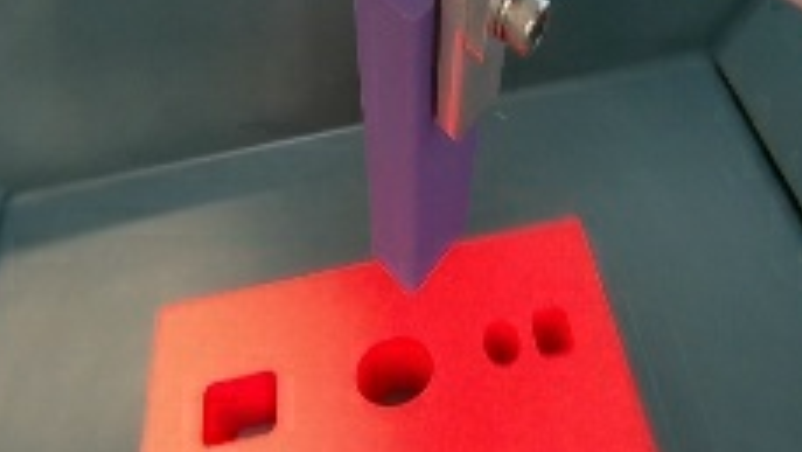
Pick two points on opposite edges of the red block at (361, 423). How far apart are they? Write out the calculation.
True span ≈ 22.9 cm
Endpoints: (148, 423), (646, 423)
Apparent span = 646 − 148 = 498 px
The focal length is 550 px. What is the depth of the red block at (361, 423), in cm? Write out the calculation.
Depth = focal length × true span ÷ apparent span = 550 × 22.9 ÷ 498 = 25.3 cm
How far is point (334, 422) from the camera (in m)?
0.25
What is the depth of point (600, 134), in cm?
38.4
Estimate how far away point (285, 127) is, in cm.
39.8
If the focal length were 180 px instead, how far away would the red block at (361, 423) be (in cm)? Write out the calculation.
Depth = focal length × true span ÷ apparent span = 180 × 22.9 ÷ 498 = 8.3 cm
